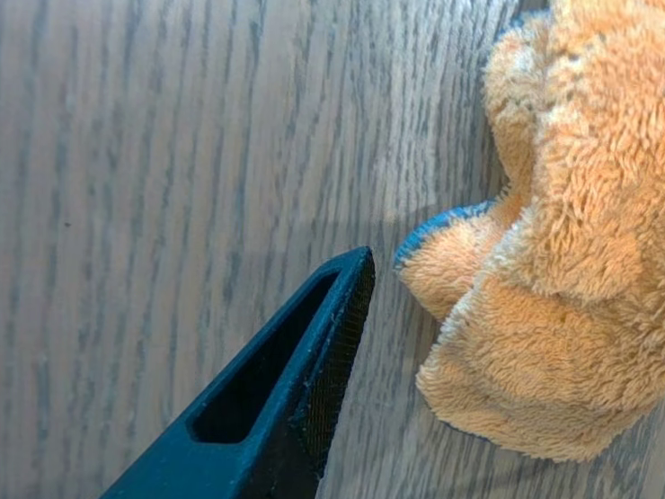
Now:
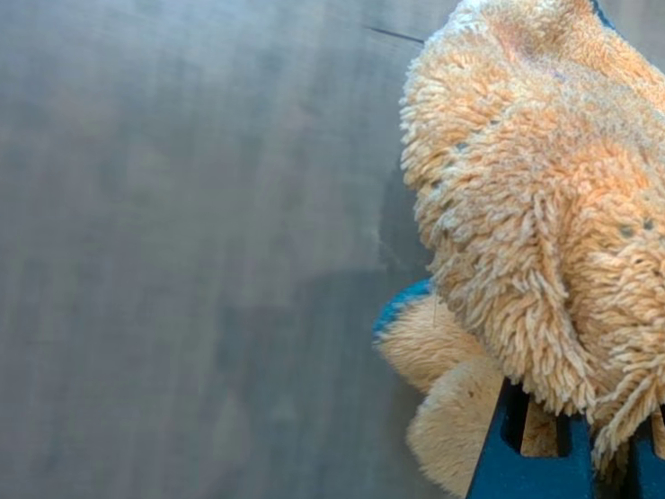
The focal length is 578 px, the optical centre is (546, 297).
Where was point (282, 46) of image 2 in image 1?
out of view
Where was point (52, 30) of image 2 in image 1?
out of view
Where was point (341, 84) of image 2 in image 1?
out of view
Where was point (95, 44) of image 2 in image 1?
out of view
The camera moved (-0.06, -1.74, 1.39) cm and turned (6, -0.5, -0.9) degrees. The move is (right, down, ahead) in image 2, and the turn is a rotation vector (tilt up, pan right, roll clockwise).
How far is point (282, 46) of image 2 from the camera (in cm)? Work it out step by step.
In image 1: out of view, so can't triangulate
Estimated depth ≈ 14.7 cm
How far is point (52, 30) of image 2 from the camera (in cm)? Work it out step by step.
In image 1: out of view, so can't triangulate
Estimated depth ≈ 13.8 cm
